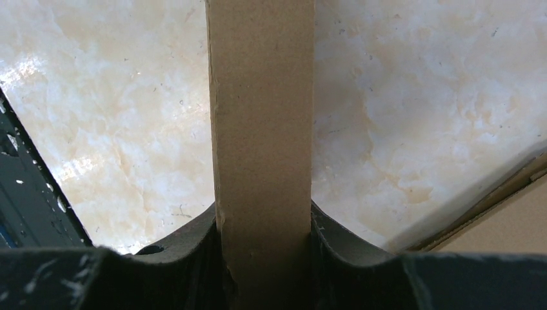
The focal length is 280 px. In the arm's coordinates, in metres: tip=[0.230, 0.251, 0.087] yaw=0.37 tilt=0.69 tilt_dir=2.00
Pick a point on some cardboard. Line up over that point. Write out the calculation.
Cardboard: pixel (260, 29)
Spot straight below the gripper: (266, 195)
Error right in the picture ≈ 0.003 m
Error up in the picture ≈ 0.065 m
Picture right, in the arm's axes = (cos(yaw), sin(yaw)) = (cos(0.37), sin(0.37)) = (0.932, 0.362)
Picture up, in the arm's axes = (-sin(yaw), cos(yaw)) = (-0.362, 0.932)
Move = error right × picture right + error up × picture up = 0.003 × (0.932, 0.362) + 0.065 × (-0.362, 0.932) = (-0.021, 0.062) m
New position = tip + move = (0.230, 0.251) + (-0.021, 0.062) = (0.209, 0.313) m
Distance to move = √((-0.021)² + 0.062²) = 0.065 m
Lined up before moving (within 0.02 m)? 0.065 ≥ 0.02, so no
